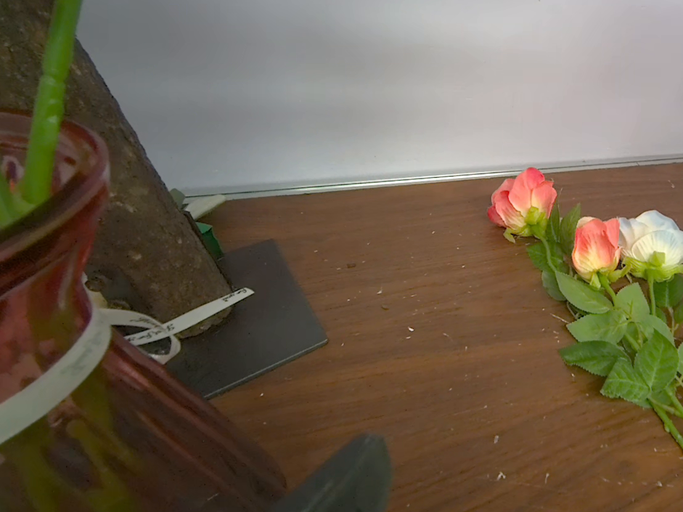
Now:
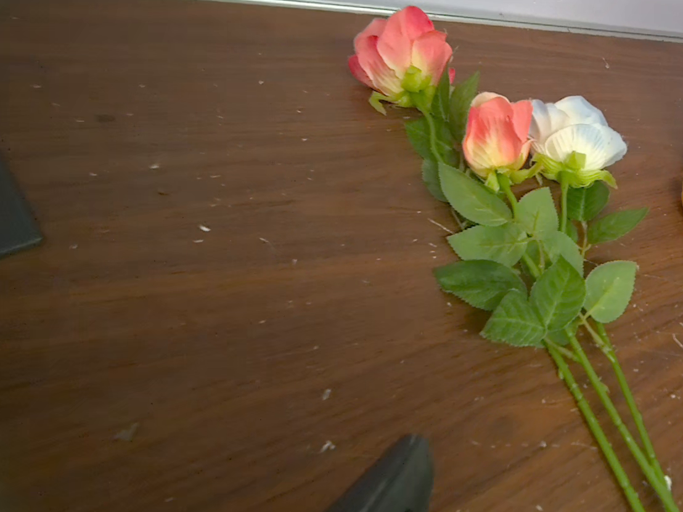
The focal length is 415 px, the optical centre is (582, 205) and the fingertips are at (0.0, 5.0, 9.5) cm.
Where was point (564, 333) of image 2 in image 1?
[665, 393]
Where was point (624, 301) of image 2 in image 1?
out of view
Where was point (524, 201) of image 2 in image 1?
[620, 294]
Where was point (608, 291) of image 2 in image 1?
out of view
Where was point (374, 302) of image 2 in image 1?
[520, 375]
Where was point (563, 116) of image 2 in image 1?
[643, 227]
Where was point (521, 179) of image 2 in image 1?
[616, 278]
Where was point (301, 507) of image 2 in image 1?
out of view
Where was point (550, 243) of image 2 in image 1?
[645, 324]
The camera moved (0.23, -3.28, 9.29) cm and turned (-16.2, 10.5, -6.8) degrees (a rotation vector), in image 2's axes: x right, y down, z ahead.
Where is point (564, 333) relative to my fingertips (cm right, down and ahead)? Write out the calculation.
In image 1: (665, 393)
Lens distortion: small, but non-square pixels can throw off triangulation
Depth by eye ~ 27.5 cm
Right of the camera ~ -1.2 cm
Down from the camera ~ 7.9 cm
Offset = (right, down, depth) - fingertips = (-1.2, 7.9, 27.5) - (0.0, 5.0, 9.5) = (-1.2, 2.9, 18.0) cm
Is that point where the fingertips would close? no
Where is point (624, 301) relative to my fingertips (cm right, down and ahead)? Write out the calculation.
In image 1: out of view, so can't triangulate
Depth by eye ~ 29.5 cm
Right of the camera ~ 3.0 cm
Down from the camera ~ 6.3 cm
Offset = (right, down, depth) - fingertips = (3.0, 6.3, 29.5) - (0.0, 5.0, 9.5) = (3.0, 1.3, 20.0) cm
Is that point where the fingertips would close? no
